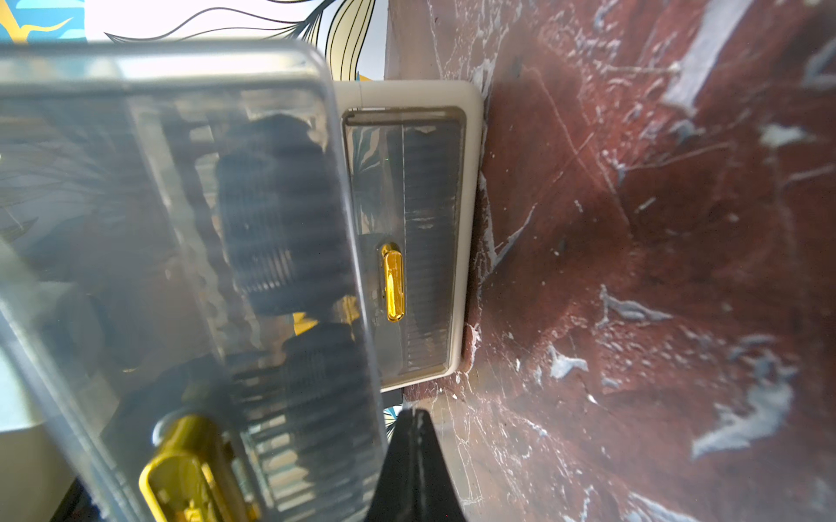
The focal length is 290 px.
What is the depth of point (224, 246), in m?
0.085
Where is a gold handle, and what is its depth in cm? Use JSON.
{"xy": [393, 258], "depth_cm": 17.1}
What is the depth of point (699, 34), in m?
0.069
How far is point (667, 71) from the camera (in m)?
0.077
